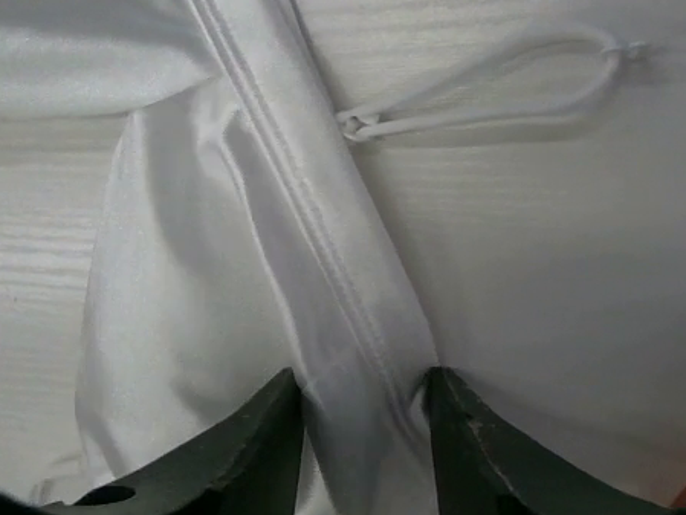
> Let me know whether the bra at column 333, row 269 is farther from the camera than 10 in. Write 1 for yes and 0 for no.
0
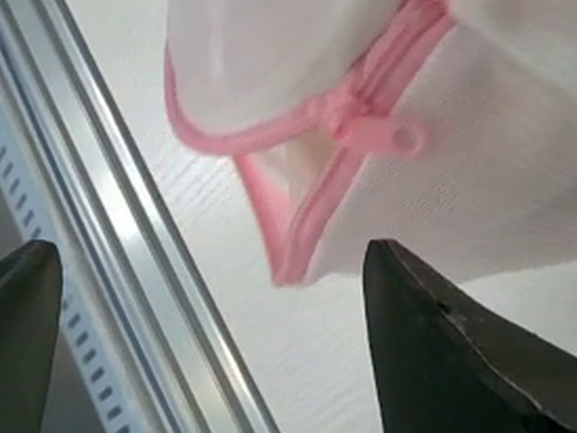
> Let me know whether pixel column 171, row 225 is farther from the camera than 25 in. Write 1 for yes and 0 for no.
0
